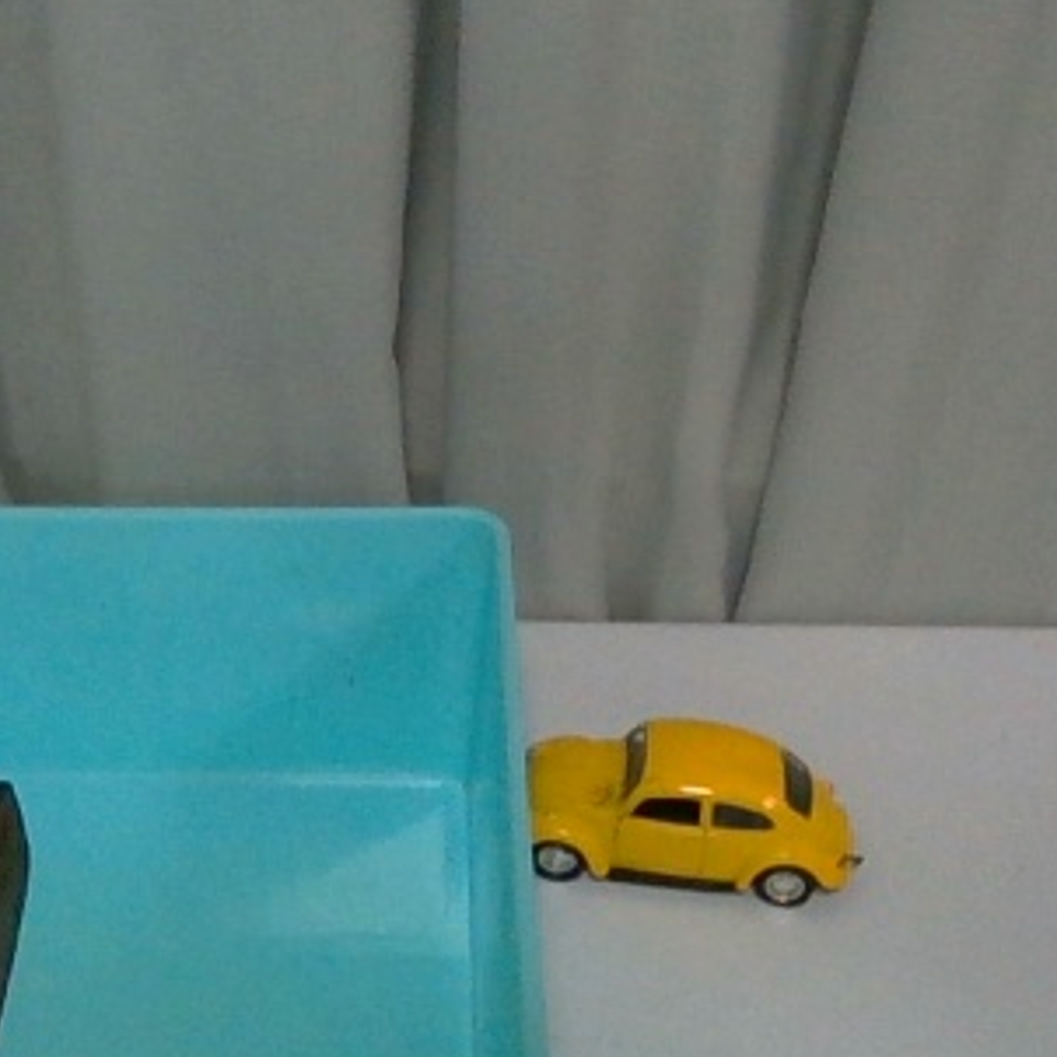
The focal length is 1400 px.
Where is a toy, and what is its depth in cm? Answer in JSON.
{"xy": [677, 799], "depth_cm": 41.3}
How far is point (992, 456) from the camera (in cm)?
49.4
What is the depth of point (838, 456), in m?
0.495
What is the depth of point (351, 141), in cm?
42.5
